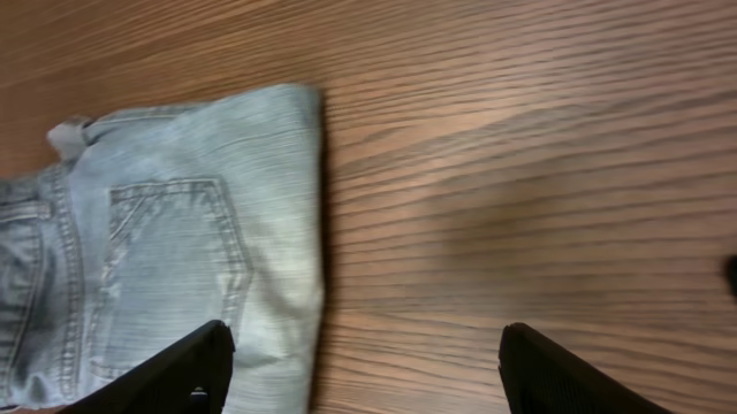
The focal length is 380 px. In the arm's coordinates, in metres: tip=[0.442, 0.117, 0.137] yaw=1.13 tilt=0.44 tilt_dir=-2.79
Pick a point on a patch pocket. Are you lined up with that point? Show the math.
Patch pocket: pixel (175, 281)
Where the gripper would land: (441, 235)
Error right in the picture ≈ -0.162 m
Error up in the picture ≈ -0.032 m
Picture right, in the arm's axes = (cos(yaw), sin(yaw)) = (cos(1.13), sin(1.13)) = (0.427, 0.904)
Picture up, in the arm's axes = (-sin(yaw), cos(yaw)) = (-0.904, 0.427)
Move = error right · picture right + error up · picture up = -0.162 · (0.427, 0.904) + (-0.032) · (-0.904, 0.427) = (-0.040, -0.160) m
New position = tip + move = (0.442, 0.117) + (-0.040, -0.160) = (0.402, -0.043) m
Length of the move = √((-0.040)² + (-0.160)²) = 0.165 m
Lined up (within 0.02 m)? 0.165 ≥ 0.02, so no
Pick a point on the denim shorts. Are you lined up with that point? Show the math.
Denim shorts: pixel (159, 230)
Where the gripper would land: (441, 235)
Error right in the picture ≈ -0.181 m
Error up in the picture ≈ -0.001 m
Picture right, in the arm's axes = (cos(yaw), sin(yaw)) = (cos(1.13), sin(1.13)) = (0.427, 0.904)
Picture up, in the arm's axes = (-sin(yaw), cos(yaw)) = (-0.904, 0.427)
Move = error right · picture right + error up · picture up = -0.181 · (0.427, 0.904) + (-0.001) · (-0.904, 0.427) = (-0.076, -0.164) m
New position = tip + move = (0.442, 0.117) + (-0.076, -0.164) = (0.366, -0.047) m
Length of the move = √((-0.076)² + (-0.164)²) = 0.181 m
Lined up (within 0.02 m)? 0.181 ≥ 0.02, so no
